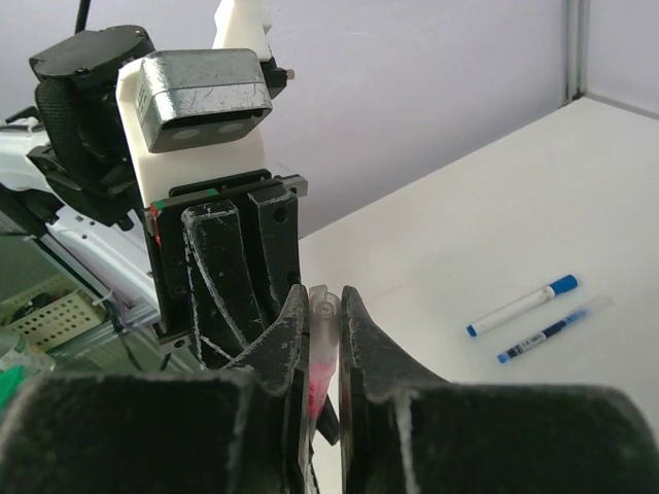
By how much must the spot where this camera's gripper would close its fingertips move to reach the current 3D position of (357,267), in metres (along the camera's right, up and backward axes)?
(0.042, -0.016, -0.503)

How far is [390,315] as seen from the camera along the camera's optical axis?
1.826 feet

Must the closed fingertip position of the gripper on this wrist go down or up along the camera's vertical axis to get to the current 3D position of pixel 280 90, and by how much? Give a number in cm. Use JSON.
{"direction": "up", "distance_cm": 8.1}

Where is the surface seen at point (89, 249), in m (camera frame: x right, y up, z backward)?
(-0.280, -0.003, -0.459)

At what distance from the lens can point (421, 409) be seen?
0.116 ft

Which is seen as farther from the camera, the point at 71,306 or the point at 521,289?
the point at 71,306

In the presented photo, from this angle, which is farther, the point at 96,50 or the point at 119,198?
the point at 119,198

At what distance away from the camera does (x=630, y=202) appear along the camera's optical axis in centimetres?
55.0

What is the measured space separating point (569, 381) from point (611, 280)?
0.482 ft

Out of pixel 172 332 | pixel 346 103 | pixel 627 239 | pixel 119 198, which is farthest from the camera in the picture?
pixel 346 103

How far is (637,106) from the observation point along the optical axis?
707mm

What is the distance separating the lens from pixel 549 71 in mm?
792

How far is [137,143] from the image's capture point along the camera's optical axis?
158mm

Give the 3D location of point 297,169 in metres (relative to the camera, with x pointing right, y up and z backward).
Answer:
(-0.067, 0.147, -0.760)

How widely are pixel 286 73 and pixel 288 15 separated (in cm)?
54.0

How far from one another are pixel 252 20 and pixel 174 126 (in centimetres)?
5.7

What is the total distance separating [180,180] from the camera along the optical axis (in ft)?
0.564

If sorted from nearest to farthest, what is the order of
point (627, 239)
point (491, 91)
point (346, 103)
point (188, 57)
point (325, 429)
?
point (188, 57)
point (325, 429)
point (627, 239)
point (346, 103)
point (491, 91)

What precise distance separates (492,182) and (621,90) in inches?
12.36

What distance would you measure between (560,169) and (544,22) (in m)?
0.300

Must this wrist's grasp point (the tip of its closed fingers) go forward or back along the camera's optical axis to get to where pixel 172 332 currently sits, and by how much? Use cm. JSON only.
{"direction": "forward", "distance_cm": 6.4}

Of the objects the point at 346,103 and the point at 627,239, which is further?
the point at 346,103

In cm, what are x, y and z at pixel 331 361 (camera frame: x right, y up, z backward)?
(-0.1, -3.9, -13.5)

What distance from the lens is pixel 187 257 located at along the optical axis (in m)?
0.175

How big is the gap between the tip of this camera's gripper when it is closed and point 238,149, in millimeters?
79

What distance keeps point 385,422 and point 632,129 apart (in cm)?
81.6

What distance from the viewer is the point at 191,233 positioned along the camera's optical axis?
0.161 m
